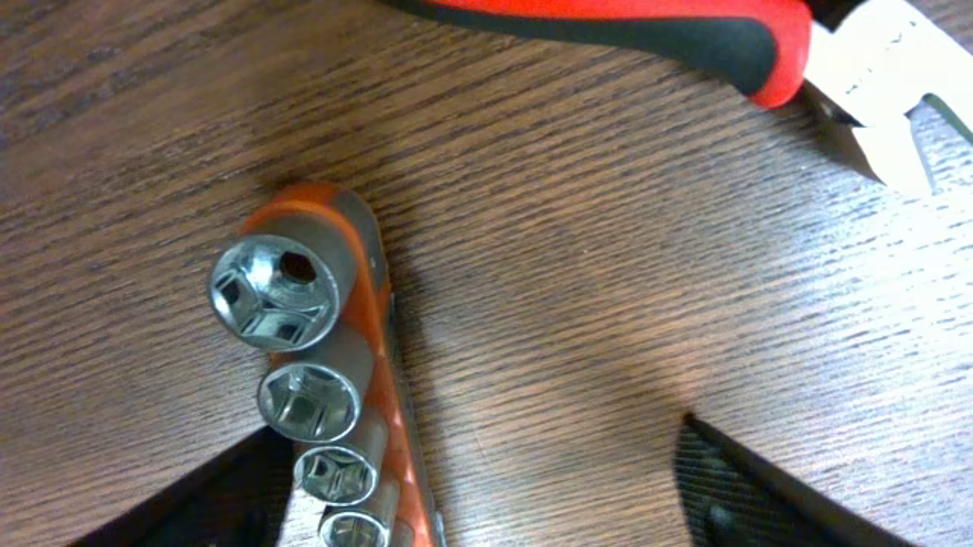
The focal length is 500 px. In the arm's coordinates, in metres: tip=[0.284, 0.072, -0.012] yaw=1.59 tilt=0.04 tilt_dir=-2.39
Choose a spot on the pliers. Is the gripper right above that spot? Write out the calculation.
Pliers: pixel (873, 63)
Spot straight below the gripper: (482, 445)
Offset right in the image ~ 0.046 m
Offset up in the image ~ 0.070 m
Image right, in the arm's axes = (cos(yaw), sin(yaw)) = (cos(1.59), sin(1.59)) = (-0.019, 1.000)
Image up, in the arm's axes = (-sin(yaw), cos(yaw)) = (-1.000, -0.019)
Move = offset right * image right + offset up * image up = 0.046 * (-0.019, 1.000) + 0.070 * (-1.000, -0.019) = (-0.071, 0.045) m
Goal = tip + move = (0.284, 0.072) + (-0.071, 0.045) = (0.213, 0.117) m
Length of the move = sqrt((-0.071)**2 + 0.045**2) = 0.084 m
Lined up (within 0.02 m)? 0.084 >= 0.02, so no
